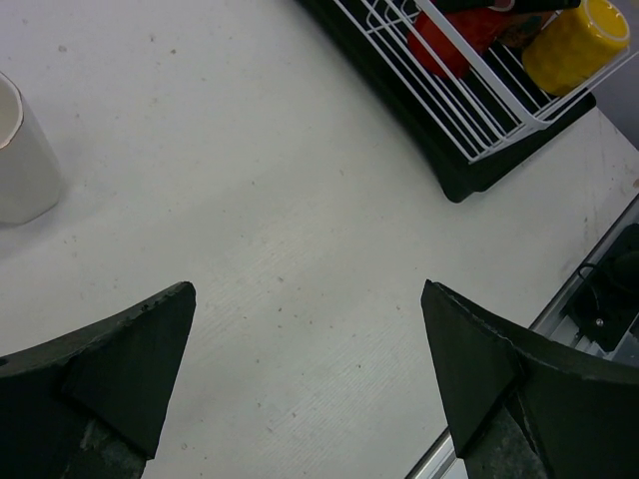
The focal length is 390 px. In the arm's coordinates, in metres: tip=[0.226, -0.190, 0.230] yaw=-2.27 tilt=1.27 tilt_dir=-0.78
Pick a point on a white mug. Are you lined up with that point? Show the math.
White mug: at (30, 172)
Where the gripper would land if lowered straight down: (247, 368)
Gap right in the image ~ -0.174 m
Gap up in the image ~ 0.123 m
Image right, in the arm's axes = (cos(yaw), sin(yaw)) = (cos(-2.27), sin(-2.27)) = (-0.644, -0.765)
Image up, in the arm's axes = (-sin(yaw), cos(yaw)) = (0.765, -0.644)
Move = gap right * image right + gap up * image up = -0.174 * (-0.644, -0.765) + 0.123 * (0.765, -0.644) = (0.206, 0.054) m
Target = tip + move = (0.226, -0.190) + (0.206, 0.054) = (0.432, -0.136) m
Distance to move = sqrt(0.206**2 + 0.054**2) = 0.213 m
Lined up (within 0.02 m)? 0.213 >= 0.02, so no
